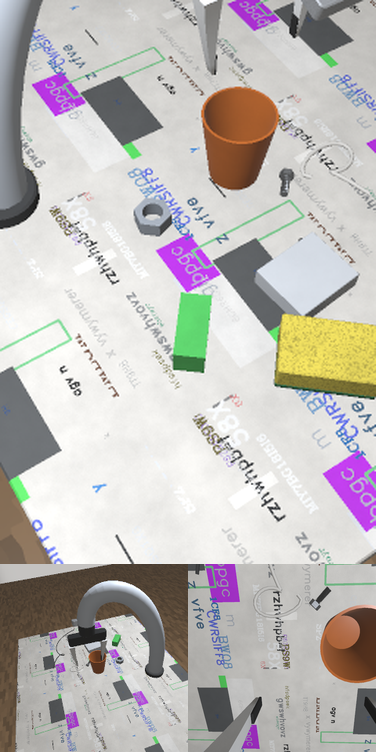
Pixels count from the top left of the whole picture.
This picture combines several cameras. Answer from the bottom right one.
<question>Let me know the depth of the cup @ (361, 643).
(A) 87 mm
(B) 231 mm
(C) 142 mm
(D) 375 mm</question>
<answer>(B)</answer>
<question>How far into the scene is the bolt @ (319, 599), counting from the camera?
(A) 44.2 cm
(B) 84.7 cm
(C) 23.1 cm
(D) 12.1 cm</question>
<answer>(C)</answer>
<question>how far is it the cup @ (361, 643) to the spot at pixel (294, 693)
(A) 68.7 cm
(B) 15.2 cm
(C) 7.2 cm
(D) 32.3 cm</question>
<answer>(B)</answer>
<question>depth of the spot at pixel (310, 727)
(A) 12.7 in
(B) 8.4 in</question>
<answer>(A)</answer>
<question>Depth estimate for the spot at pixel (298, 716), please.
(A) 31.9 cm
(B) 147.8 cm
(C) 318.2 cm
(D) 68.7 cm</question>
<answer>(A)</answer>
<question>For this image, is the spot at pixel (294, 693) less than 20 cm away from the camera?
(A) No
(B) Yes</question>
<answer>(A)</answer>
